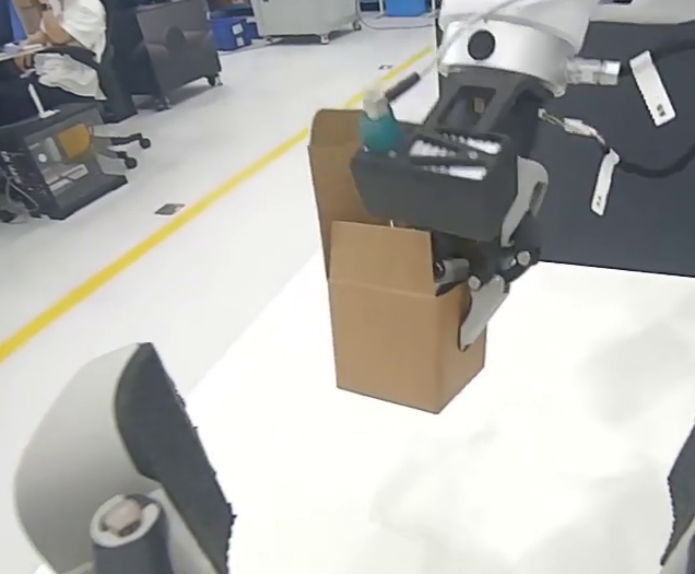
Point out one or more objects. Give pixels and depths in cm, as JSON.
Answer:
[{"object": "dark mat", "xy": [681, 144], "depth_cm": 103.0}, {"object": "brown cardboard carton", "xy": [395, 319], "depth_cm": 33.0}]

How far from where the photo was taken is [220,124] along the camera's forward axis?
3.85m

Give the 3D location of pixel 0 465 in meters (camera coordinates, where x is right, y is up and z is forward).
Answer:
(-0.943, -0.482, 1.478)

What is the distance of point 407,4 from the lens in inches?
256.03

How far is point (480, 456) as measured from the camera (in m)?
0.47

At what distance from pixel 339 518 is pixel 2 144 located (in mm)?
2900

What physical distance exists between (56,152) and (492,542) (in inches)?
119.20

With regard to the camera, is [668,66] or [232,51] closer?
[668,66]

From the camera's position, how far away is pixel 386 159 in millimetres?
233

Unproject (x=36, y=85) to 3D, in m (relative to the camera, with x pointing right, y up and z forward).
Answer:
(-1.581, 1.017, 3.023)

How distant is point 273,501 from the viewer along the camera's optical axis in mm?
471

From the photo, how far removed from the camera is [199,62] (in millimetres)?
4517

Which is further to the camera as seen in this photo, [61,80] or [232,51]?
[232,51]

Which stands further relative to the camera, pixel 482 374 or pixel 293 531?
pixel 482 374

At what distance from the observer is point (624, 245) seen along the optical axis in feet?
3.90

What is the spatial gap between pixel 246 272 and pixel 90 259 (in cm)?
75.1

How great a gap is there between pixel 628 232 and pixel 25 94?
2.94m

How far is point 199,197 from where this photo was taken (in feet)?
9.26
